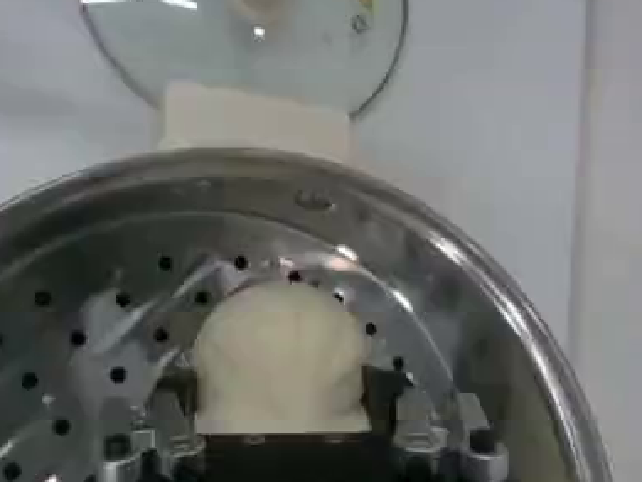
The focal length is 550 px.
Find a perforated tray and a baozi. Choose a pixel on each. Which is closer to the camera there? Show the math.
Perforated tray: pixel (34, 398), depth ≈ 22.3 cm
Baozi: pixel (280, 361), depth ≈ 17.8 cm
Compare the depths: 17.8 < 22.3
Closer to the camera: baozi
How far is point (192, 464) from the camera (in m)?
0.12
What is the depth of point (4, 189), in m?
0.37
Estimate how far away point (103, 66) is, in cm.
40.6
